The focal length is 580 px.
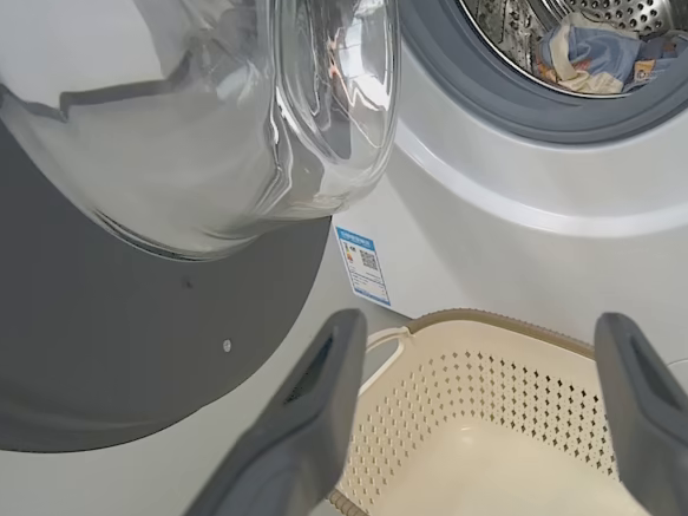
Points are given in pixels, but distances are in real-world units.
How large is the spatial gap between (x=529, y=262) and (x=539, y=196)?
0.210 ft

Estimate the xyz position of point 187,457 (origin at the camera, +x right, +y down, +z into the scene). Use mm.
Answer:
(-156, 204, 640)

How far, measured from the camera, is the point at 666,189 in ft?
1.251

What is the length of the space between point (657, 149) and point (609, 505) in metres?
0.307

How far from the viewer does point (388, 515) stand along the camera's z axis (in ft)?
1.699

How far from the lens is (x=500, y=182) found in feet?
1.609

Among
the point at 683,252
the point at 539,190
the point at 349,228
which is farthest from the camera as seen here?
the point at 349,228

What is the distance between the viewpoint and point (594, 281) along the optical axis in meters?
0.456

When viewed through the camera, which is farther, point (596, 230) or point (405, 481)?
point (405, 481)

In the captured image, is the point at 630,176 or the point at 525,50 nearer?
the point at 630,176

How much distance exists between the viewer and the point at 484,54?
19.31 inches

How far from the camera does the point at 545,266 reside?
1.597 ft

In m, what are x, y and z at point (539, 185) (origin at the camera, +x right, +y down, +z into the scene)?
(0.163, -0.059, 0.463)

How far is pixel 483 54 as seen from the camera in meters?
0.491

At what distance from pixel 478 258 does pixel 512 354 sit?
0.098 m

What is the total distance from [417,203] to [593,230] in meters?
0.184

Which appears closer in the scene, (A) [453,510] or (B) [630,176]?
(B) [630,176]

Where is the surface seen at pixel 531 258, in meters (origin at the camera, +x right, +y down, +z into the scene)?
(0.165, 0.001, 0.493)

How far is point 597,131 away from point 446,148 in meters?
0.147

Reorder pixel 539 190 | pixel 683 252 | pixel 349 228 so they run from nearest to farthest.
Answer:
pixel 683 252, pixel 539 190, pixel 349 228

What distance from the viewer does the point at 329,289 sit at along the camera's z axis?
0.795m

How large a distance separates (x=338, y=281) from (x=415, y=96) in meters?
0.354

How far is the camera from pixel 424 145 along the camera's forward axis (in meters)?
0.530
